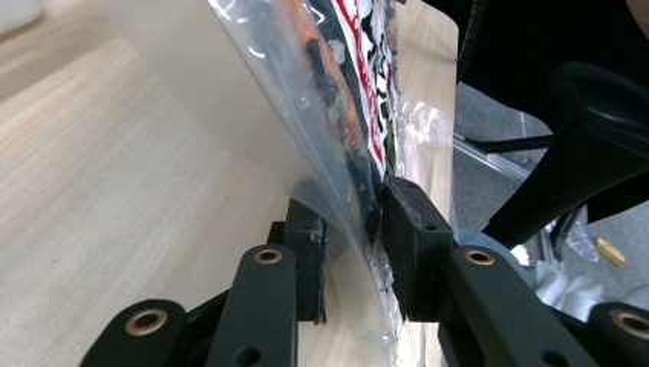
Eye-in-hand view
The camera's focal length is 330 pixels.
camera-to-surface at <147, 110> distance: 18 cm
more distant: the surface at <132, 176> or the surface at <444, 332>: The surface at <132, 176>
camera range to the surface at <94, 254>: 13 cm
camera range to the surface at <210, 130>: 19 cm
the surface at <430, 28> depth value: 37 cm
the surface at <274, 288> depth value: 6 cm
